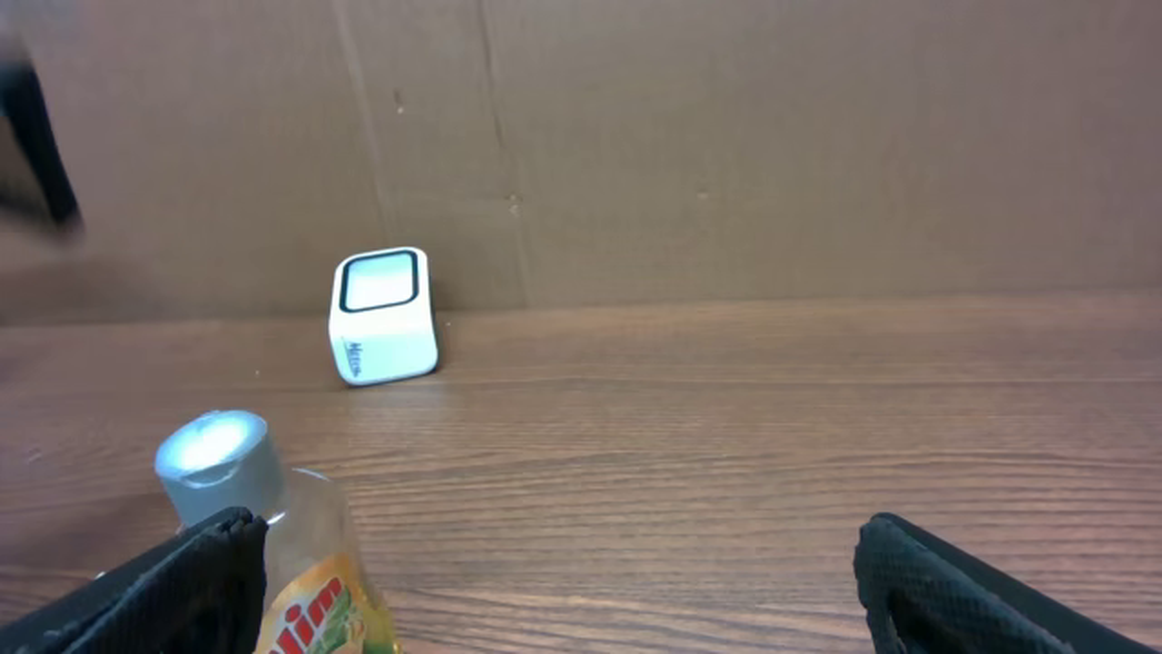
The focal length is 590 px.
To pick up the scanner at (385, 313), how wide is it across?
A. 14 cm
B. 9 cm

B

